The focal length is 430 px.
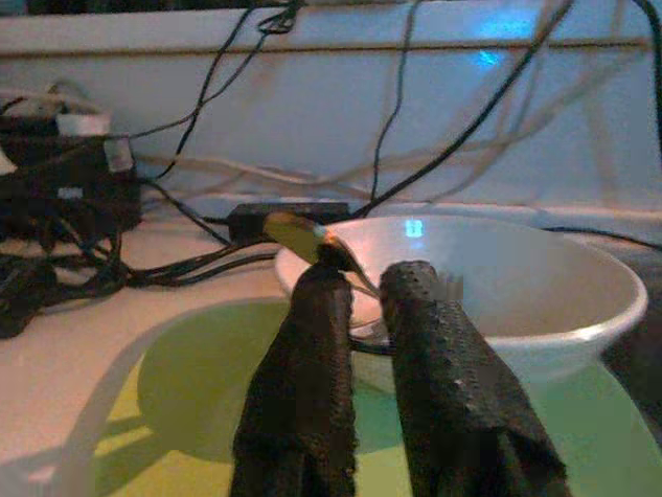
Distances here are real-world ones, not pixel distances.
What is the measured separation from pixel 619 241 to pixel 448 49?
258mm

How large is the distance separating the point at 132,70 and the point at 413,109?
12.74 inches

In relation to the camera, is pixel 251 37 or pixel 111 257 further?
pixel 251 37

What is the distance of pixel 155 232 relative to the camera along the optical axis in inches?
18.82

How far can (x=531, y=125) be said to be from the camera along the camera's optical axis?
0.41 m

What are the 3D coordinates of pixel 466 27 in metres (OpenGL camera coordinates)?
(0.126, 0.205, -0.391)

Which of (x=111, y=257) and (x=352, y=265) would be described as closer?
(x=352, y=265)

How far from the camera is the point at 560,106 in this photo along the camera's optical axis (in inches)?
15.75

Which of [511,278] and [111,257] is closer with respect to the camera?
[511,278]

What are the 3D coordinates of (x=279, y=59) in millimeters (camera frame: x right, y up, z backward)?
(-53, 196, -436)

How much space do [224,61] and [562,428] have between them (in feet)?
1.45

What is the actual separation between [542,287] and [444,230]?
0.07 metres

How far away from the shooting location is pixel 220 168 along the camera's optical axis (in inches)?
19.42

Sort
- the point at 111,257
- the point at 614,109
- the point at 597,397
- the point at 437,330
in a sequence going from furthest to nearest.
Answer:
the point at 614,109 → the point at 111,257 → the point at 597,397 → the point at 437,330

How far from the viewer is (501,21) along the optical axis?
1.256ft

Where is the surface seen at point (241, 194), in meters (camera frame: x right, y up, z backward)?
(-0.106, 0.064, -0.498)

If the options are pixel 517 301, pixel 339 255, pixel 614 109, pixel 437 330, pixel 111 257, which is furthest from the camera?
pixel 614 109

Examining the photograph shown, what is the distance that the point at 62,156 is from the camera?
423 millimetres

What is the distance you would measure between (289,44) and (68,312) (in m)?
0.32

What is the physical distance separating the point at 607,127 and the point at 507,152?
91mm

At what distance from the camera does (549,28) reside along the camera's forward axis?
1.108ft

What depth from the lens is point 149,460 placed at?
6.42 inches

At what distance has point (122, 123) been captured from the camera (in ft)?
1.66
